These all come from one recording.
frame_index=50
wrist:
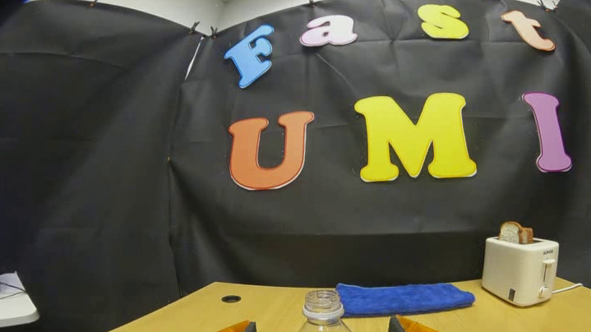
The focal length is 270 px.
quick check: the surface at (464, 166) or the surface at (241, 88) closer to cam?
The surface at (464, 166).
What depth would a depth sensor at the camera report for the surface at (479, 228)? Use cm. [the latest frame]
About 55.0cm.
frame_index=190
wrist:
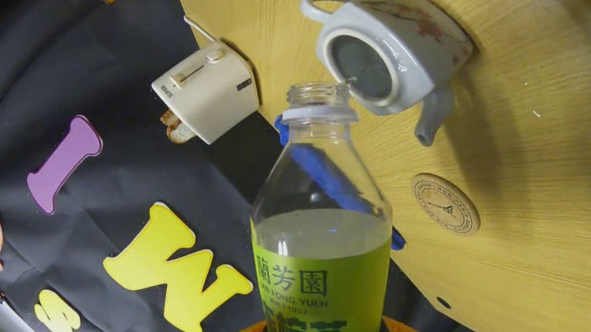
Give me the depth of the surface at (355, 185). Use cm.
About 9.4cm.
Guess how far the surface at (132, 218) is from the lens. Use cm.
About 55.0cm.
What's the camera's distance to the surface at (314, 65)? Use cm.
About 29.8cm.
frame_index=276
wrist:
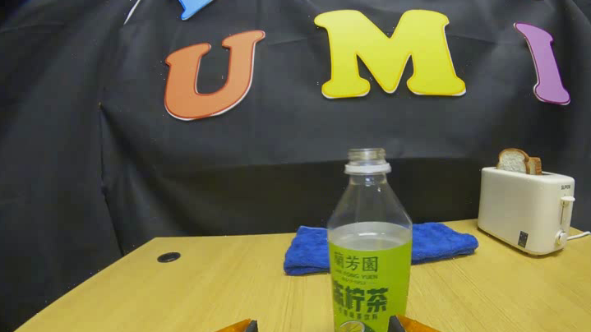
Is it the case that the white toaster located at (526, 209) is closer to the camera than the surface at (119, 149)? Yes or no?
Yes.
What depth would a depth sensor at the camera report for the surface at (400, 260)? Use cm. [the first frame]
About 59.8cm.
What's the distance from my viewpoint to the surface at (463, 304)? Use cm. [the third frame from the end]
About 37.6cm.
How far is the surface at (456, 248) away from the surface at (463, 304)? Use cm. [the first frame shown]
About 21.7cm.
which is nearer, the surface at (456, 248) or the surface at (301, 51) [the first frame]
The surface at (456, 248).
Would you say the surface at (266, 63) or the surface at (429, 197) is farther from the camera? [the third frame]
The surface at (266, 63).
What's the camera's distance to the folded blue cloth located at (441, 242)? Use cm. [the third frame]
About 35.5cm.
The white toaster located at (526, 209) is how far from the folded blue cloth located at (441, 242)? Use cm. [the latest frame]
About 16.5cm.
